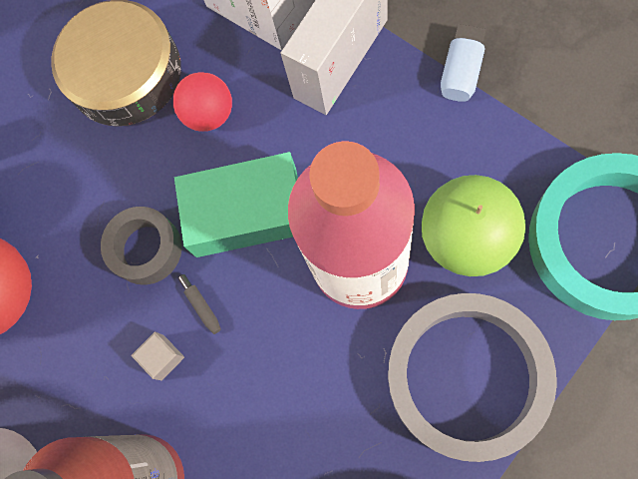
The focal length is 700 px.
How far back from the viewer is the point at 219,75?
505mm

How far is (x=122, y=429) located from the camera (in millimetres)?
447

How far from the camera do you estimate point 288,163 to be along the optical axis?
45.1 cm

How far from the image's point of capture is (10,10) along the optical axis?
53.7 cm

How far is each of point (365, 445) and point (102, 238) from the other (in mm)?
217

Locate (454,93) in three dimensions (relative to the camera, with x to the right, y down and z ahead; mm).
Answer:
(91, -99, 471)

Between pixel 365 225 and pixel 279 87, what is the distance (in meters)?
0.21

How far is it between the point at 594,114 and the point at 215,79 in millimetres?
257

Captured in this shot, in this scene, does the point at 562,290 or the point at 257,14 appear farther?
the point at 257,14

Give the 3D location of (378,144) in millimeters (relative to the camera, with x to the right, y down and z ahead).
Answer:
(41, -66, 480)

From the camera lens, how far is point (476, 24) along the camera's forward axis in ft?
1.63

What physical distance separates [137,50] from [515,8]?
268 mm

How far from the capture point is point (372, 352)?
0.44 meters

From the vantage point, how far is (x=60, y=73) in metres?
0.48

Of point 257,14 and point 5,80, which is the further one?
point 5,80

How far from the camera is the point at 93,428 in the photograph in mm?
449

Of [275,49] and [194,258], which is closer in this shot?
[194,258]
